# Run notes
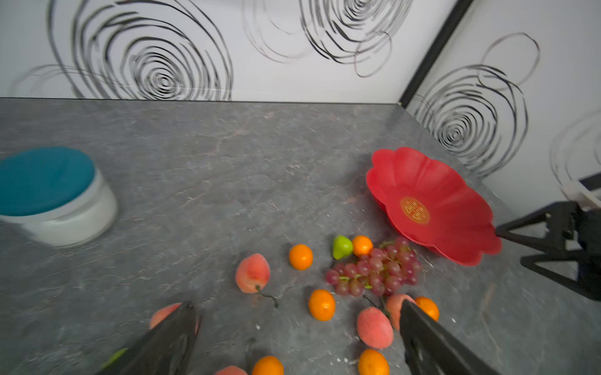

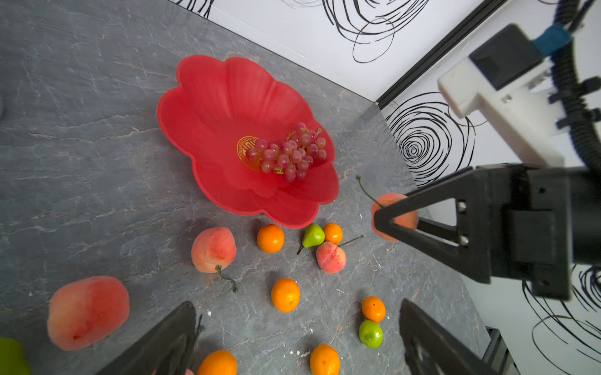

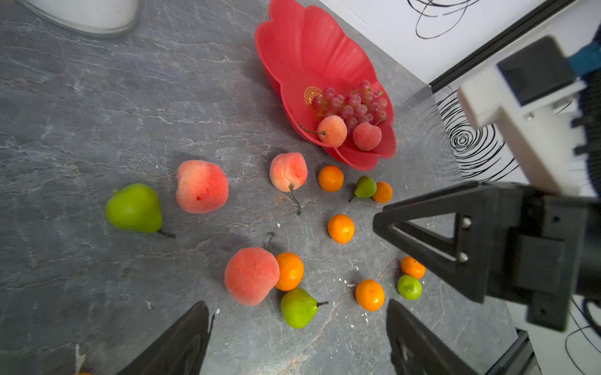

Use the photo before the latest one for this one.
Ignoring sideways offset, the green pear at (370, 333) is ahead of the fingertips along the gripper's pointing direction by 10.6 cm.
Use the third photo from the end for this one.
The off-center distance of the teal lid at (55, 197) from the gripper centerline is 23.8 cm left.
